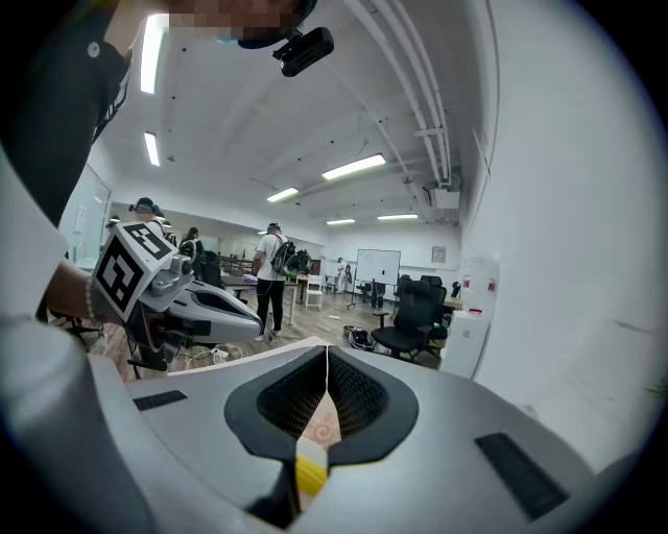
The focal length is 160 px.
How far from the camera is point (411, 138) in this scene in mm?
2128

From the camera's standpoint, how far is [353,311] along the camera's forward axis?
401.9 centimetres

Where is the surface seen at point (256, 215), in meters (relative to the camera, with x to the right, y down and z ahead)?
(-2.464, -1.626, 4.583)

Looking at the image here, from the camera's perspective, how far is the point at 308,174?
12.635 feet

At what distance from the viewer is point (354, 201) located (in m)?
4.856

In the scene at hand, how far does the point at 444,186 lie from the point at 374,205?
8.446 feet

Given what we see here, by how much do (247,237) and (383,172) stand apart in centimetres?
443.6

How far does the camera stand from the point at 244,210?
14.329ft

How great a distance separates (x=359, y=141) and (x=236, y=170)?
3529 mm

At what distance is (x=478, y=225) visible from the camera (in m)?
1.706

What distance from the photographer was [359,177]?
354.2 cm

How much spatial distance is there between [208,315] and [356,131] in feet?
10.985

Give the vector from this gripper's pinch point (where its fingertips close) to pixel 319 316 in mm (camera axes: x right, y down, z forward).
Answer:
(-298, 1051, 3251)

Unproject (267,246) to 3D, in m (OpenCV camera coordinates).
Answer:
(-0.900, -0.270, 2.044)

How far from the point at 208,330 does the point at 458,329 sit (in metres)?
1.506

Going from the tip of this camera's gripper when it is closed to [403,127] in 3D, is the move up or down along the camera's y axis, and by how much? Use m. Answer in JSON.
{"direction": "up", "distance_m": 2.340}

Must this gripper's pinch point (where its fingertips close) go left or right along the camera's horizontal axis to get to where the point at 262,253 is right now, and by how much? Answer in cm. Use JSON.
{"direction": "left", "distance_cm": 96.9}

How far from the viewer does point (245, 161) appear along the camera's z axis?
130.61 inches

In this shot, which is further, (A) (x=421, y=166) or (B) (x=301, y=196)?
(B) (x=301, y=196)

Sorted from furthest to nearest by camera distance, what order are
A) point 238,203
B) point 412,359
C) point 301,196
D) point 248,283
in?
point 301,196, point 238,203, point 248,283, point 412,359

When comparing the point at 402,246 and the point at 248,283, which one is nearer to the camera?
the point at 248,283

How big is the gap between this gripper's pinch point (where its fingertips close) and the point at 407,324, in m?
1.959

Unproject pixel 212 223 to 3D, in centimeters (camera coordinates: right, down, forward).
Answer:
(-382.2, -134.8, 415.5)

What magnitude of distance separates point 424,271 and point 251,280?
4977 mm

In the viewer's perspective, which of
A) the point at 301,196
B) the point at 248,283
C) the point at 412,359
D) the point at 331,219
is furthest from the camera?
the point at 331,219

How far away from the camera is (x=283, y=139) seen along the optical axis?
2.646 m

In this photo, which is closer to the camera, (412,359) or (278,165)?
(412,359)
